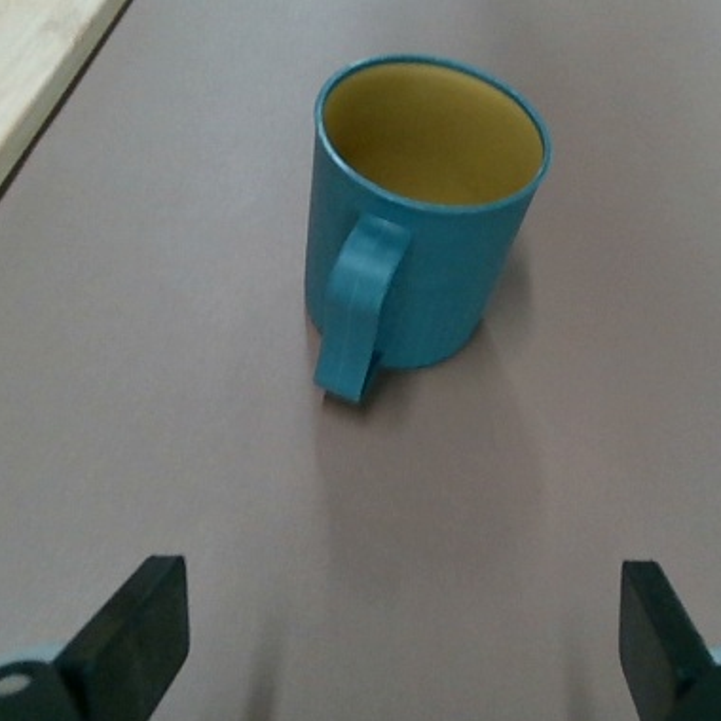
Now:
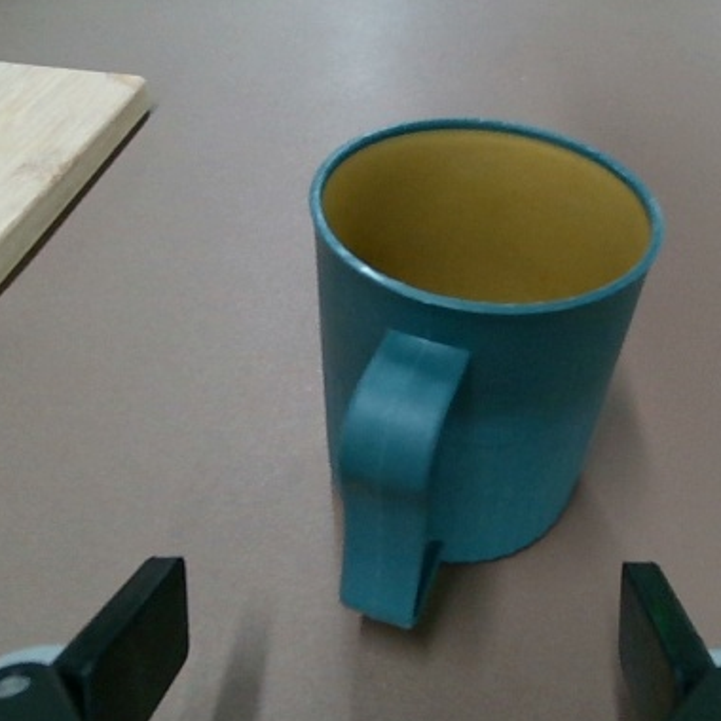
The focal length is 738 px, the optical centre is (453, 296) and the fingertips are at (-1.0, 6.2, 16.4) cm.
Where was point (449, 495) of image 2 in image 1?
[390, 322]
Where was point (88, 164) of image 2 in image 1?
[99, 25]
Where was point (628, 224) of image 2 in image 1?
[530, 151]
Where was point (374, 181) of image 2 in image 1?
[358, 99]
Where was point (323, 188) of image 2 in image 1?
[324, 104]
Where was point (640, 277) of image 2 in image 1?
[531, 193]
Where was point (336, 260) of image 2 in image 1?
[329, 162]
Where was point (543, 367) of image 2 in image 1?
[459, 245]
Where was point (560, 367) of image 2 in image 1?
[471, 245]
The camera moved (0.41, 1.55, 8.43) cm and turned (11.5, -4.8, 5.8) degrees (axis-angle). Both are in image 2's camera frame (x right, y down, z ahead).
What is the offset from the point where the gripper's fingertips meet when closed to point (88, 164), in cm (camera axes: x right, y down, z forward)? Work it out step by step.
In image 1: (99, 25)
Lens distortion: small
Corrected for the turn = (99, 25) rotated by (-11.5, 4.8, -5.8) degrees = (170, 220)
Disparity in x = 170 − 88 = 82 px
Pixels from centre = 170 − 453 = -283 px
Depth = (focal length × move right − pixels from centre × move ahead) ÷ disparity = (738 × 0.41 − (-283) × 8.43) ÷ 82 = (302.58 − (-2385.69)) ÷ 82 = 2688.27 ÷ 82 = 32.8 cm
Right of the camera ≈ -16.4 cm
Down from the camera ≈ -5.9 cm
From the fingertips = (right, down, depth) − fingertips = (-16.4, -5.9, 32.8) − (-1.0, 6.2, 16.4) = (-15.4, -12.1, 16.4) cm
Between the fingers? no
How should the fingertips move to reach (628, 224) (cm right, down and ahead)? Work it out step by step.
In image 1: (530, 151)
Lens distortion: small
Corrected for the turn = (530, 151) rotated by (-11.5, 4.8, -5.8) degrees = (584, 290)
Disparity in y = 290 − 224 = 66 px
Pixels from centre = 290 − 296 = -6 px
Depth = (focal length × move down − pixels from centre × move ahead) ÷ disparity = (738 × 1.55 − (-6) × 8.43) ÷ 66 = (1143.9 − (-50.58)) ÷ 66 = 1194.48 ÷ 66 = 18.1 cm
Right of the camera = (x − centre x) × depth ÷ focal length = (628 − 453) × 18.1 ÷ 738 = 4.3 cm
Down from the camera = (y − centre y) × depth ÷ focal length = (224 − 296) × 18.1 ÷ 738 = -1.8 cm
From the fingertips = (right, down, depth) − fingertips = (4.3, -1.8, 18.1) − (-1.0, 6.2, 16.4) = (5.3, -8.0, 1.7) cm
Between the fingers? no
